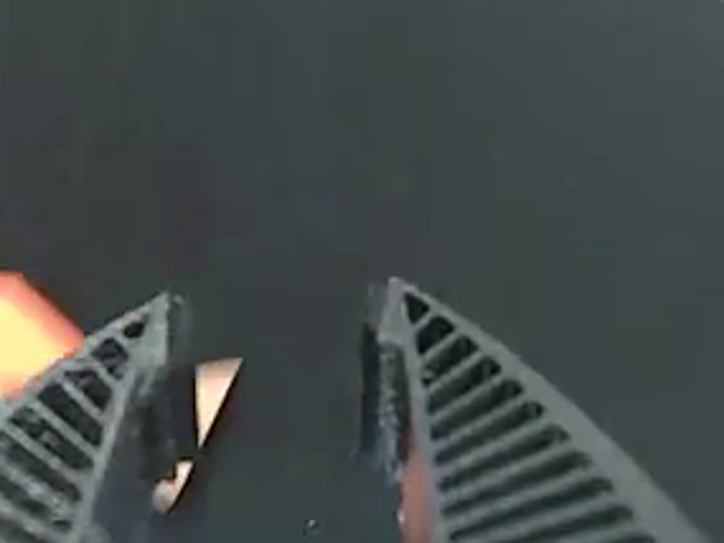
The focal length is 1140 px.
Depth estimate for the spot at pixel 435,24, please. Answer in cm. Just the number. 37.0
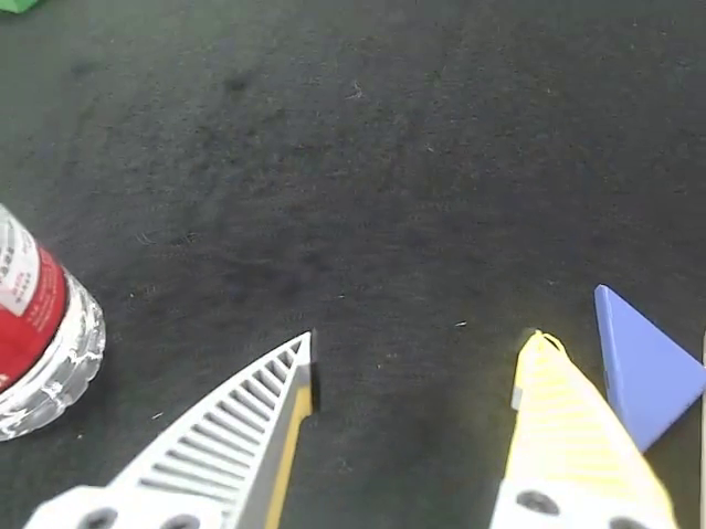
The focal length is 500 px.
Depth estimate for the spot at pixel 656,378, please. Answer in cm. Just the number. 16.8
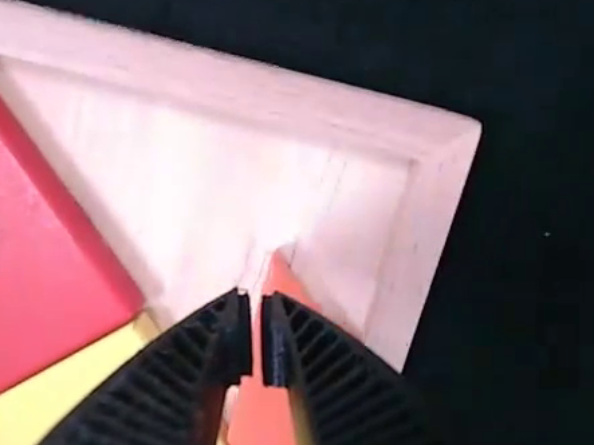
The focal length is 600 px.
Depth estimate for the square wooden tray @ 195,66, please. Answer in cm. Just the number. 12.9
